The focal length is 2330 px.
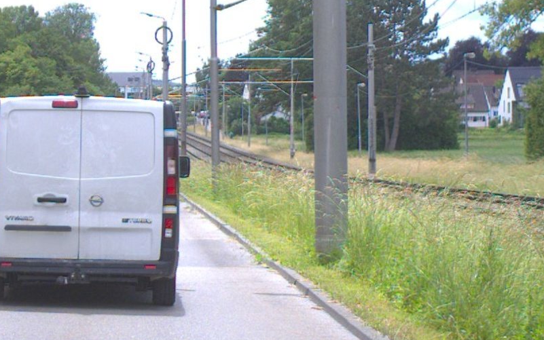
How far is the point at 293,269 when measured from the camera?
29358 millimetres

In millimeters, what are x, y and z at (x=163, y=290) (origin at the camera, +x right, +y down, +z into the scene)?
(-984, 1087, 21106)

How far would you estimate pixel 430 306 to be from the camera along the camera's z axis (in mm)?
20153

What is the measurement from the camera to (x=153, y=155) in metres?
20.6

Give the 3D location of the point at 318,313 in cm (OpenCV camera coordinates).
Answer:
(44, 133, 2176)

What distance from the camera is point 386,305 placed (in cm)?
2138

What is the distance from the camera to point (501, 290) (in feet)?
56.5

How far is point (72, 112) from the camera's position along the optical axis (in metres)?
20.6

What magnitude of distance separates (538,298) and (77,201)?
5.74 m

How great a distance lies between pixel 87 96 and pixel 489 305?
530 centimetres

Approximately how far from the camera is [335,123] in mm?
28698

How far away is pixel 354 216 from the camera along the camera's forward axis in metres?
28.6

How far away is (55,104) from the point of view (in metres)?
20.6

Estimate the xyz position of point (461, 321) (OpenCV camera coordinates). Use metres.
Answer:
(1.46, 1.16, 18.07)
